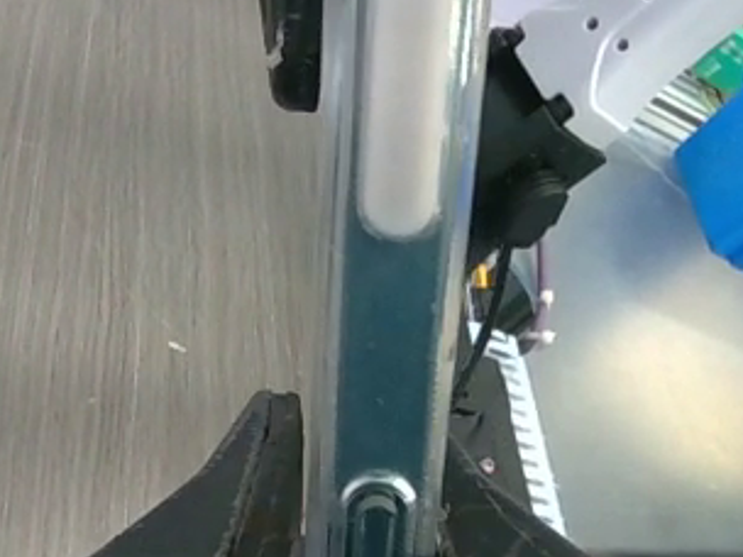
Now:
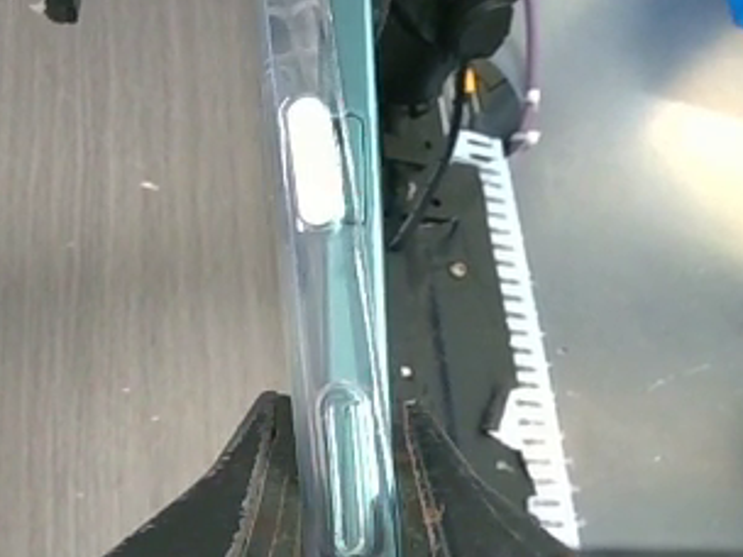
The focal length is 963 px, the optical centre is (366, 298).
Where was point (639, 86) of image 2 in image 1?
[635, 300]
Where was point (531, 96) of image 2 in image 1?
[544, 297]
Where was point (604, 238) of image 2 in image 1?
[618, 445]
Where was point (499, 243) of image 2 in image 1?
[522, 441]
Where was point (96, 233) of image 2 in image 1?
[119, 391]
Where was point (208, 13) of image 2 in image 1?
[238, 180]
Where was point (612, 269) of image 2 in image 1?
[628, 478]
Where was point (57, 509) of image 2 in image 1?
out of view
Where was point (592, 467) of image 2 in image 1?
out of view
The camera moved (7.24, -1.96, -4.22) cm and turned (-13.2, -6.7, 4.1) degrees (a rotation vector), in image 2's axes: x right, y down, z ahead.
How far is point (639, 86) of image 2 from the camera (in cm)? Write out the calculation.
Match in image 1: (635, 300)
Lens distortion: small
Without the rotation = (635, 300) rotated by (13.2, 6.7, -4.1) degrees = (763, 44)
Parallax in x = 763 − 639 = 124 px
Pixels from centre = 763 − 366 = 397 px
Depth = (focal length × move right − pixels from centre × move ahead) / parallax = (963 × 7.24 − 397 × (-4.22)) / 124 = (6972.12 − (-1675.34)) / 124 = 8647.46 / 124 = 69.7 cm
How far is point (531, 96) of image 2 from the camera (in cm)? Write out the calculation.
Match in image 1: (544, 297)
Lens distortion: small
Without the rotation = (544, 297) rotated by (13.2, 6.7, -4.1) degrees = (662, 50)
Parallax in x = 662 − 531 = 131 px
Pixels from centre = 662 − 366 = 296 px
Depth = (focal length × move right − pixels from centre × move ahead) / parallax = (963 × 7.24 − 296 × (-4.22)) / 131 = (6972.12 − (-1249.12)) / 131 = 8221.24 / 131 = 62.8 cm
